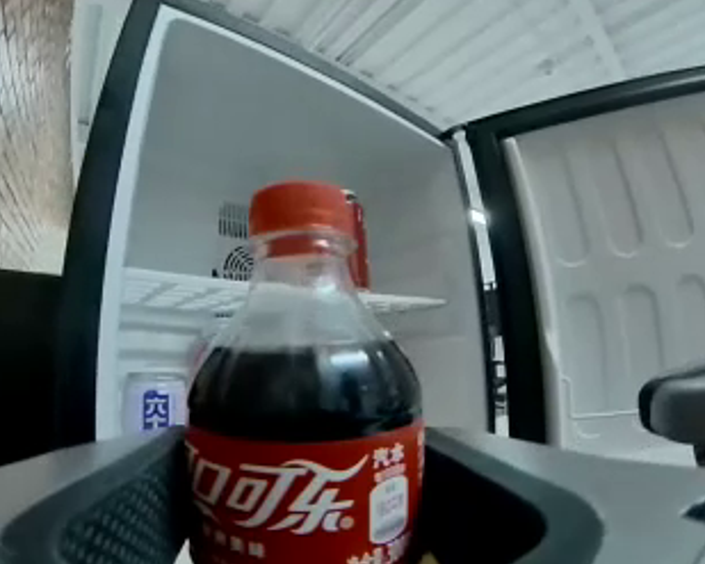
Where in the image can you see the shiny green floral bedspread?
I'd need a view that shows the shiny green floral bedspread, and this one doesn't.
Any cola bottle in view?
Yep.
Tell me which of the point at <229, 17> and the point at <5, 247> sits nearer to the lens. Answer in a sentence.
I'd say the point at <229, 17>.
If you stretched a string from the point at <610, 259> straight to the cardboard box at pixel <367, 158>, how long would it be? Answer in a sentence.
I can't answer that: there isn't a cardboard box in the photo.
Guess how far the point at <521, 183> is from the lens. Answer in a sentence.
I'd estimate 0.373 m.
